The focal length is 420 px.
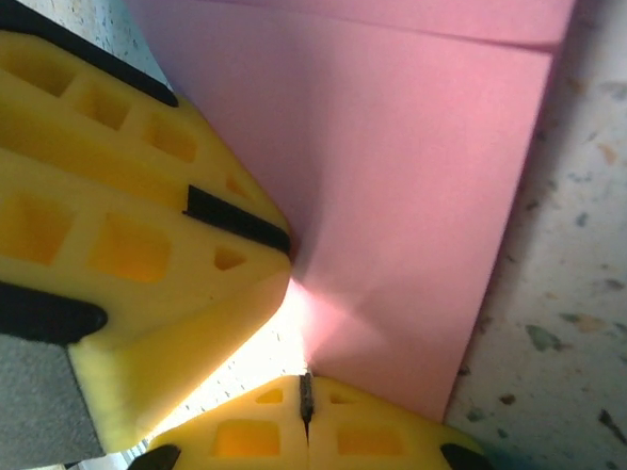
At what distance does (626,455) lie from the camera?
0.05 meters

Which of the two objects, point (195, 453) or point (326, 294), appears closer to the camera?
point (195, 453)

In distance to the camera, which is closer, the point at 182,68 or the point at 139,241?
the point at 139,241

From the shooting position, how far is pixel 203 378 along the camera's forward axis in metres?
0.07

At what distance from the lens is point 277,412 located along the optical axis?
7.1cm

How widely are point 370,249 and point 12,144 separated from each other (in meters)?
0.06

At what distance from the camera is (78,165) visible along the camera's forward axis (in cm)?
6.6

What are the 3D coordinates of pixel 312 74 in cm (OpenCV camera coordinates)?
(0.0, -2.5, 6.5)

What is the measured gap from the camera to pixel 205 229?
65 millimetres

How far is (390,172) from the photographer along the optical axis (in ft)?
0.20

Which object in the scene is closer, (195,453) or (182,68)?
(195,453)

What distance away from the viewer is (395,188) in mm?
61

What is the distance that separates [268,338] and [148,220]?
5.2cm

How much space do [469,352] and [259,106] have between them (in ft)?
0.18

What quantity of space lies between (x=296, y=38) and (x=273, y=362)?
7.4 centimetres

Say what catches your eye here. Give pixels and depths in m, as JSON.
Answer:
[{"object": "paper", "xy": [389, 154], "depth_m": 0.060}]

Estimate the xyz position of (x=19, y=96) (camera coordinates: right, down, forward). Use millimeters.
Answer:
(-43, -20, 60)

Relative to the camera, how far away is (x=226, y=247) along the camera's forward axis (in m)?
0.07
